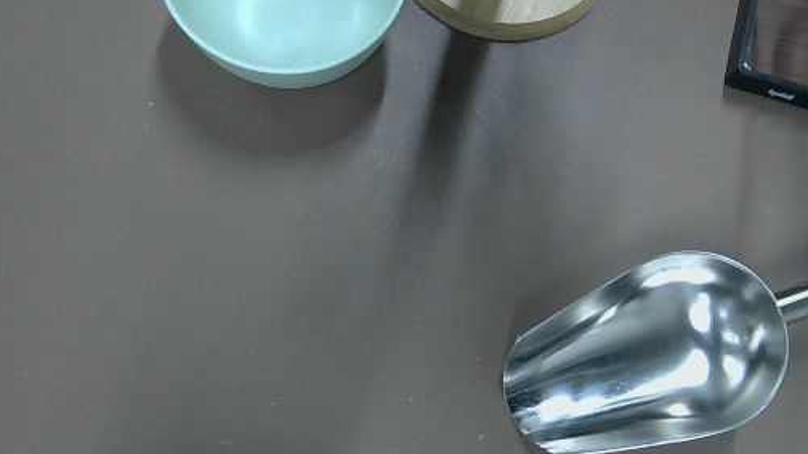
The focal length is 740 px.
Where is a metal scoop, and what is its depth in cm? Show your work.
Position in the image: (672, 352)
Endpoints: (709, 254), (737, 426)
Size in pixels = √((737 − 709)² + (426 − 254)²) = 174 px
Real size ≈ 9.2 cm
Distance from the camera = focal length × real size / size in pixels = 740 × 9.2 / 174 = 39.1 cm
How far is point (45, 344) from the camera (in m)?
0.401
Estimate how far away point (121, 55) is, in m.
0.438
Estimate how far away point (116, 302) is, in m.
0.409
